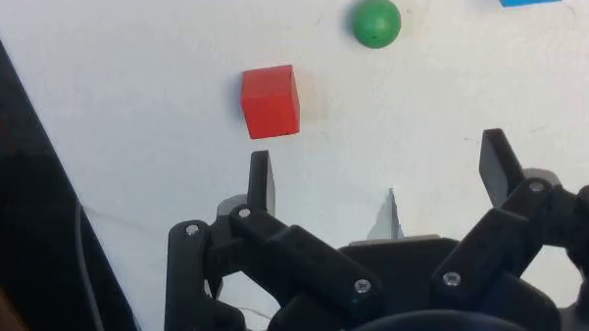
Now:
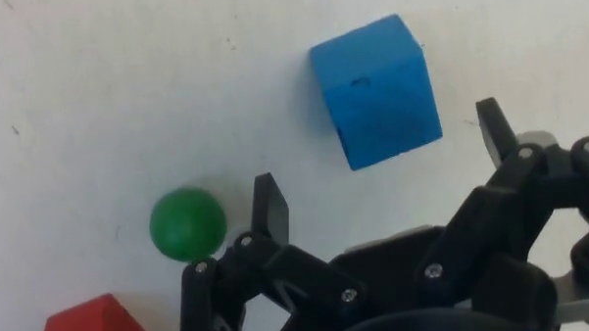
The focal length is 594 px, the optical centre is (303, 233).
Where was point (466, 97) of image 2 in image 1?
out of view
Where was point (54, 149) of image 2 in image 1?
out of view
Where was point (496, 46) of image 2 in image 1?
out of view
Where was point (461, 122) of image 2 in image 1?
[564, 5]
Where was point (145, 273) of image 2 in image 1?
[321, 57]
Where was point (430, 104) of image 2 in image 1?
out of view
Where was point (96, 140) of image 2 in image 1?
out of view
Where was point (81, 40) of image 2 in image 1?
out of view
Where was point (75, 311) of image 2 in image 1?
[267, 71]
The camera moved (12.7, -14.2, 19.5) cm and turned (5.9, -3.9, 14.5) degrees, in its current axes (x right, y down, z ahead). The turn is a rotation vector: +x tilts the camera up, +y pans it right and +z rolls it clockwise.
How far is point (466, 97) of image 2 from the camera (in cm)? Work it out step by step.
Match in image 1: out of view, so can't triangulate
Depth by eye: about 34.3 cm
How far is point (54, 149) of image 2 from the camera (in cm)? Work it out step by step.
Match in image 1: out of view, so can't triangulate
Depth by eye: about 33.4 cm
